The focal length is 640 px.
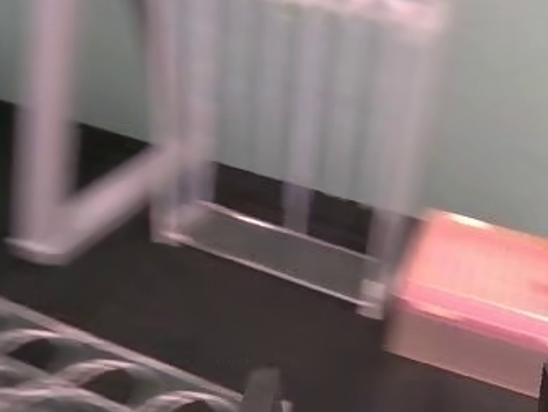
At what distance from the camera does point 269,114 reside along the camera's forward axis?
0.863m

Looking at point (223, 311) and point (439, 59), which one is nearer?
point (223, 311)

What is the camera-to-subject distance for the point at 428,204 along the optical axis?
0.835 meters

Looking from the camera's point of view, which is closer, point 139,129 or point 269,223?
point 269,223

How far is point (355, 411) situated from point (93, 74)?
77.8cm

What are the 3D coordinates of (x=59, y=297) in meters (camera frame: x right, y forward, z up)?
(-0.126, 0.403, -0.054)

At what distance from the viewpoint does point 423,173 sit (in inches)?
32.10

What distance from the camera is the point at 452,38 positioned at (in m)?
0.712

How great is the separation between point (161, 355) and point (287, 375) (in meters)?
0.069

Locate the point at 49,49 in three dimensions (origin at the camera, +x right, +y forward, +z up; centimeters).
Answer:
(-12.4, 37.3, 8.7)

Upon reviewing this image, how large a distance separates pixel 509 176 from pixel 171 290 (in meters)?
0.510

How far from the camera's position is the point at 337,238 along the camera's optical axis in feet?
1.549

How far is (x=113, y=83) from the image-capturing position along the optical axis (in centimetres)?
97.2

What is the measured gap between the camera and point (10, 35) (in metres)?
0.981

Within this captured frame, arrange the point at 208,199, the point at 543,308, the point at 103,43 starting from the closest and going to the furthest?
1. the point at 543,308
2. the point at 208,199
3. the point at 103,43

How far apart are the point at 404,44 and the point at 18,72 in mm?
832

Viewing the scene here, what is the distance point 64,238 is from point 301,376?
0.579 ft

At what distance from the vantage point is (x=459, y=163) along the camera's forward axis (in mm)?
787

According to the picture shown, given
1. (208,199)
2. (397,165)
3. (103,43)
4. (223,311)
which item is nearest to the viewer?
(397,165)

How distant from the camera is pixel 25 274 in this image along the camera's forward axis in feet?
1.382

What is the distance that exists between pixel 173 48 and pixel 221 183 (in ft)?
0.548

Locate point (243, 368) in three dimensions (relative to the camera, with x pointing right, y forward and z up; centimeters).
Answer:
(-1.6, 35.4, -8.8)

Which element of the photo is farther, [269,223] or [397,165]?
[269,223]
